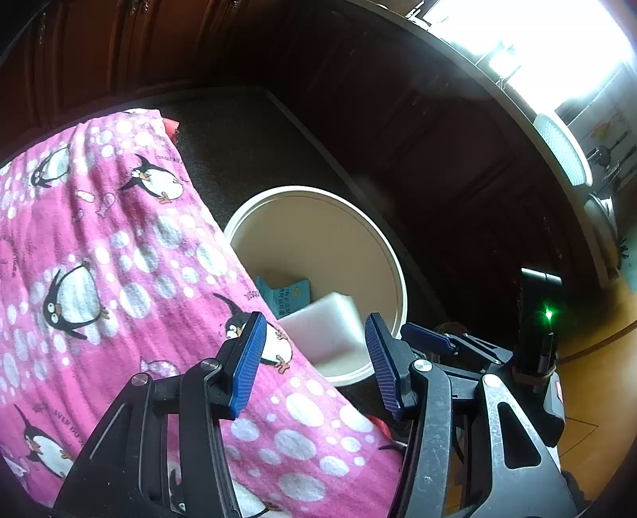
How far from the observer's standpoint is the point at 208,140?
35.18 inches

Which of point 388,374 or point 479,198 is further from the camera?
point 479,198

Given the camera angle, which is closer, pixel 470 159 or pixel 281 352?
pixel 281 352

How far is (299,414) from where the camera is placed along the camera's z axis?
12.1 cm

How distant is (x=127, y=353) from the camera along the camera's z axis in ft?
0.333

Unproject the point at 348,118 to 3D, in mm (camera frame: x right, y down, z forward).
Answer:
(145, -623, 945)

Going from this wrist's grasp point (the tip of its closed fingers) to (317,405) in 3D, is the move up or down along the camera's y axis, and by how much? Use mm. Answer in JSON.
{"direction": "down", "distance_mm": 53}

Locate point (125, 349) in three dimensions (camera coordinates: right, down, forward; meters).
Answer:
(-0.108, 0.050, 0.102)

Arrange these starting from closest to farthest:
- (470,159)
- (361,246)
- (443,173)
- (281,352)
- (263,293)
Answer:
1. (281,352)
2. (361,246)
3. (263,293)
4. (470,159)
5. (443,173)

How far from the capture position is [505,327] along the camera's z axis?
2.619 ft

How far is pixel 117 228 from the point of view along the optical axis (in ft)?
0.416

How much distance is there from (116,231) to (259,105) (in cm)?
134.5

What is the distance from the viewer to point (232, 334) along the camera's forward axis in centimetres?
13.6

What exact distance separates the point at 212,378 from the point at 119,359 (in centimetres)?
8.3

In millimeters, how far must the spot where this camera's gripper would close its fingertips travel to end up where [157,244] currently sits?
113

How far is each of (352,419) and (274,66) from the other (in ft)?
4.934

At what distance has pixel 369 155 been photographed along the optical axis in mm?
967

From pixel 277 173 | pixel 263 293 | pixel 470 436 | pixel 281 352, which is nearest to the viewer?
pixel 470 436

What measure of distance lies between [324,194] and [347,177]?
816 mm

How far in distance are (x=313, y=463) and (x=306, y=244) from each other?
0.363 meters

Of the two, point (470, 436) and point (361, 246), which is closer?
point (470, 436)

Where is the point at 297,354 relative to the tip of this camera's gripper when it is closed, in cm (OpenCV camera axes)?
(-1.2, 2.8, 2.8)

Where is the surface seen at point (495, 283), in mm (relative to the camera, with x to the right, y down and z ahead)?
(711, 87, 782)

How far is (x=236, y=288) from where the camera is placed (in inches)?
6.13

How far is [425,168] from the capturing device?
32.13 inches

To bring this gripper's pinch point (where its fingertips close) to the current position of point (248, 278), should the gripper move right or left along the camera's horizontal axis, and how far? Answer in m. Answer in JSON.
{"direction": "left", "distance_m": 0.047}

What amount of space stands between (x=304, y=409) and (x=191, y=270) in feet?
0.362
